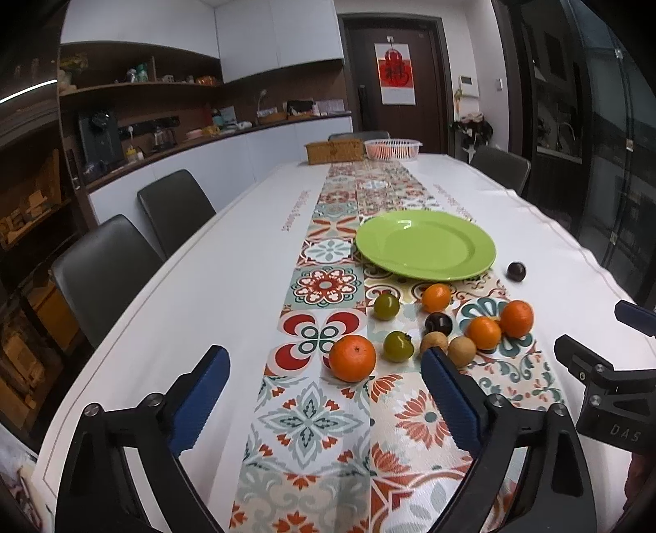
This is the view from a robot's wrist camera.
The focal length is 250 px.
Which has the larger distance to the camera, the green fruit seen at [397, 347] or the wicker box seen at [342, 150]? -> The wicker box
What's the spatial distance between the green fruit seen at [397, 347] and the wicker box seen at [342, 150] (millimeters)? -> 1015 mm
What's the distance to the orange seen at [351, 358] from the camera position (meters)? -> 0.196 m
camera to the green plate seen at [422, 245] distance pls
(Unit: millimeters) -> 369 mm
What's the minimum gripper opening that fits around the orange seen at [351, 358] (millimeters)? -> 39 mm
